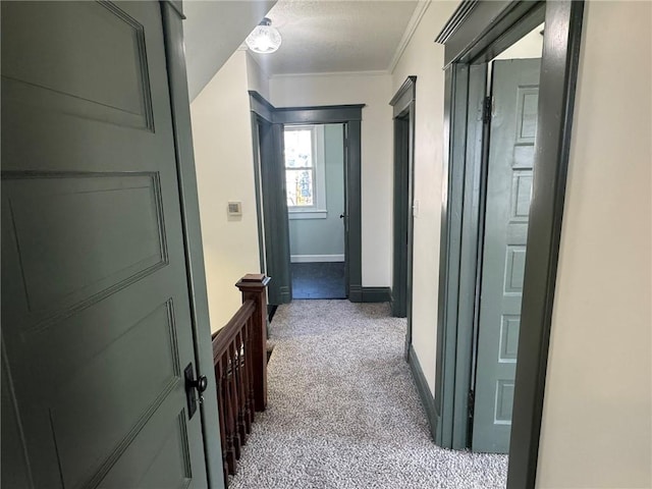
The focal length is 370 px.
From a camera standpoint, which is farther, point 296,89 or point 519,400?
point 296,89

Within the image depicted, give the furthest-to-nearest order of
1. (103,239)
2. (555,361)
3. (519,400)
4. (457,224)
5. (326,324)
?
(326,324) → (457,224) → (519,400) → (555,361) → (103,239)

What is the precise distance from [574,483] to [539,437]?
0.47 ft

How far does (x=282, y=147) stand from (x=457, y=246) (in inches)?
105

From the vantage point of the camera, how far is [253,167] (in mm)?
3162

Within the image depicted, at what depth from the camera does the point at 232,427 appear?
1.91 m

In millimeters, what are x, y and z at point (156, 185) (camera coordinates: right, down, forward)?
(-409, -141, 891)

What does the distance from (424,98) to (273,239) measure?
2.26 meters

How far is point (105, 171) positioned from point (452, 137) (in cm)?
146

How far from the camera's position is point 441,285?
76.5 inches

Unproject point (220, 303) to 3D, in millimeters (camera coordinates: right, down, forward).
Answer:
(-973, 541, 3414)

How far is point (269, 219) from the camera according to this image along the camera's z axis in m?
3.97

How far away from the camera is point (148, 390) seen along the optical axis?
2.77 feet

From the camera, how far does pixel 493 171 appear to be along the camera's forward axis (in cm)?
168

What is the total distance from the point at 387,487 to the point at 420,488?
0.51 feet

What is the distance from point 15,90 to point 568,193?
3.43ft

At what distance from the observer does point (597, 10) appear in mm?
755

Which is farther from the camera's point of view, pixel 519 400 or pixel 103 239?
pixel 519 400

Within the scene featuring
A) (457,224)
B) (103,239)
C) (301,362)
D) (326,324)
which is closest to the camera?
(103,239)

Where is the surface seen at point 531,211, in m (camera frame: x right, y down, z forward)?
(0.55, -0.09, 1.00)

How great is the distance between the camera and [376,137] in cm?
395

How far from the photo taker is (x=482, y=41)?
138 cm

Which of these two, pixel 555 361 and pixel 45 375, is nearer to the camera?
pixel 45 375
